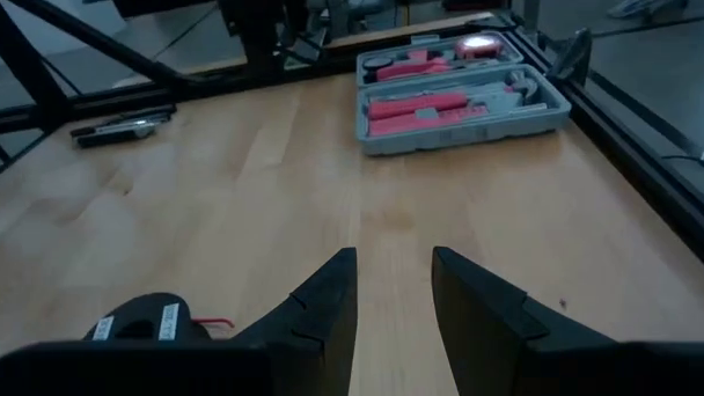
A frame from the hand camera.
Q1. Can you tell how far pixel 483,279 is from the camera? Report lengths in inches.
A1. 3.2in

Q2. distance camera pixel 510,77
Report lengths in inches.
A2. 16.5in

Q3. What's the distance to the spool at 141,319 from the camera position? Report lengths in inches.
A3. 9.0in

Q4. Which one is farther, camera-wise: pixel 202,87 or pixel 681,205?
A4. Pixel 202,87

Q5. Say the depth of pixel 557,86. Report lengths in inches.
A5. 15.3in

